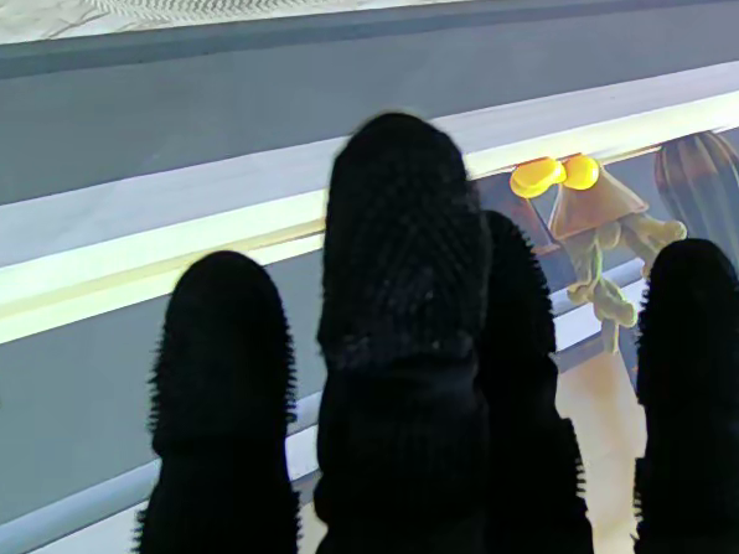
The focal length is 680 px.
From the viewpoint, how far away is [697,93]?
0.653 meters

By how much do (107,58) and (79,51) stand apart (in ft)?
0.046

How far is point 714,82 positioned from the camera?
0.669 metres

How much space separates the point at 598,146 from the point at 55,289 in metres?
0.420

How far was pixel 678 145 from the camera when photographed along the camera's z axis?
0.621 metres

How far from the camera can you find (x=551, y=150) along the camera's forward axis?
1.818 feet

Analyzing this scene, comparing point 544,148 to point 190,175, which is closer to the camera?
point 190,175

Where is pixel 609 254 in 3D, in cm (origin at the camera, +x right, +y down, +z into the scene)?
(20.6, -2.0, 55.8)

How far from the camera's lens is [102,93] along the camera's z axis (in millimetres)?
440

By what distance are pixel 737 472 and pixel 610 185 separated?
0.504 m

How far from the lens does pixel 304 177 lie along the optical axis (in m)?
0.473

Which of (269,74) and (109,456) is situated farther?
(269,74)

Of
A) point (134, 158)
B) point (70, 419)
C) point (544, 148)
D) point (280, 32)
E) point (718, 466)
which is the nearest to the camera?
point (718, 466)

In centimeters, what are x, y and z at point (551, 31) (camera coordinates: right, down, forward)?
(15.8, -21.3, 58.4)

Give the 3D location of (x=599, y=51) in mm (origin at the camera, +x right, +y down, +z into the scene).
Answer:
(210, -206, 604)

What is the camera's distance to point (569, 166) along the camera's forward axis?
557mm

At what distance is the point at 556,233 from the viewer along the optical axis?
21.19 inches

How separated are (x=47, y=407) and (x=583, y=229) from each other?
1.295ft

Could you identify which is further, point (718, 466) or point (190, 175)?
point (190, 175)

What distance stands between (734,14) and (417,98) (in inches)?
17.12

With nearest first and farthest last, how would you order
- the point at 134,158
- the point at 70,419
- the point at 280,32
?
the point at 70,419 → the point at 134,158 → the point at 280,32

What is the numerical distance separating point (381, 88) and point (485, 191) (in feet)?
0.347

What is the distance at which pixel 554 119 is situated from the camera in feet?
1.845
